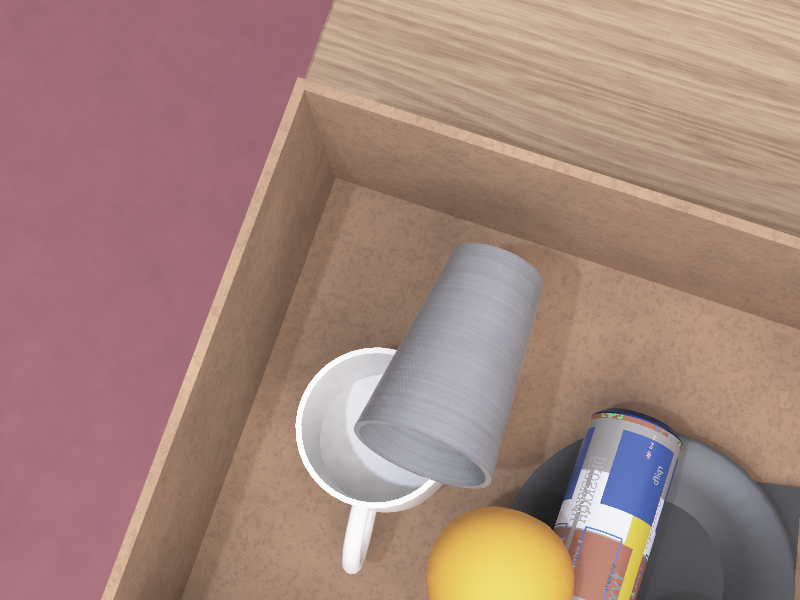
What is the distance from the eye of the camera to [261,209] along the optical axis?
67.9cm

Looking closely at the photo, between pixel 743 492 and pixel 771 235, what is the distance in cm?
18.5

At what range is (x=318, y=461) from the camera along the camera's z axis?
0.782 metres

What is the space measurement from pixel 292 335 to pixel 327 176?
100mm

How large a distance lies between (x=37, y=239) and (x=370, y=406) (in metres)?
1.168

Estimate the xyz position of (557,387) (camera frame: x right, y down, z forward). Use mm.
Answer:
(95, 53, 819)

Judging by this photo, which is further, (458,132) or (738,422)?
(738,422)

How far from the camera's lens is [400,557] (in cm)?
80.6

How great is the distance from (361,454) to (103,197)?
102.1 centimetres

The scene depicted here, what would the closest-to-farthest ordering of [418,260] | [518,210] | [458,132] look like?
[458,132] → [518,210] → [418,260]

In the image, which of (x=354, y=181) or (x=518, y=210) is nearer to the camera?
(x=518, y=210)

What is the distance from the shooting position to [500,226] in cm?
82.4

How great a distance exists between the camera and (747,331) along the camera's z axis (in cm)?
81.9

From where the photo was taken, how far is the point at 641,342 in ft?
2.695

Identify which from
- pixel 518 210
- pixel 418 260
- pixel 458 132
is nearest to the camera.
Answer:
pixel 458 132

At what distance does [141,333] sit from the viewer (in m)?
1.709

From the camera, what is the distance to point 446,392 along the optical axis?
2.146 feet

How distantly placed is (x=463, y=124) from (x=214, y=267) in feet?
2.988

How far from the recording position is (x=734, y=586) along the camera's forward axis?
0.773 m

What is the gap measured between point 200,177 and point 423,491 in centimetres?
109.1

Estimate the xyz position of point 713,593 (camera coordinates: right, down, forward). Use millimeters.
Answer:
(179, 168, 775)

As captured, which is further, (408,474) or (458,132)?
(408,474)

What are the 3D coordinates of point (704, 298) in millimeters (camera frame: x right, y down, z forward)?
(185, -1, 824)
